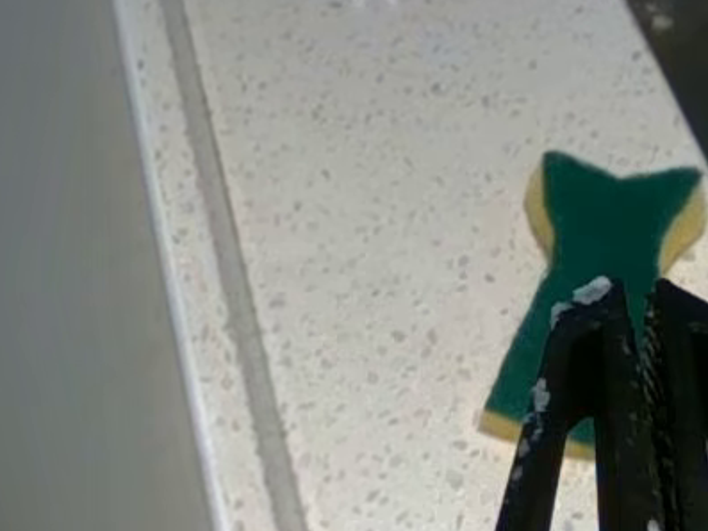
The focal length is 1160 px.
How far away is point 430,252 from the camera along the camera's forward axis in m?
0.37

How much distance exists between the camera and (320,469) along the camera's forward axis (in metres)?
0.34

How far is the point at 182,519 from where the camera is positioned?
0.26m

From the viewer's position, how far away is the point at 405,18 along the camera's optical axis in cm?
43.7

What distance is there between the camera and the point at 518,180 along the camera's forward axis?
0.38 metres

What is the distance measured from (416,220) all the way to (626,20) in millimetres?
112

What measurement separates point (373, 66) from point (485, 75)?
0.04m

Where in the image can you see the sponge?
(603, 230)

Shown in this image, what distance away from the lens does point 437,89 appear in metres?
0.41

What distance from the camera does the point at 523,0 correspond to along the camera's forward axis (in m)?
0.43

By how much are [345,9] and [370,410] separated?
16.9cm

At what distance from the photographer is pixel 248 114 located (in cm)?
42.2

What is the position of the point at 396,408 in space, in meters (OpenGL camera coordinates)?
(0.013, -0.042, -0.343)

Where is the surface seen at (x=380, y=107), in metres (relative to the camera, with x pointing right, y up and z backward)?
(0.010, 0.054, -0.413)

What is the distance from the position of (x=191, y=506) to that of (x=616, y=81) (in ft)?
0.72
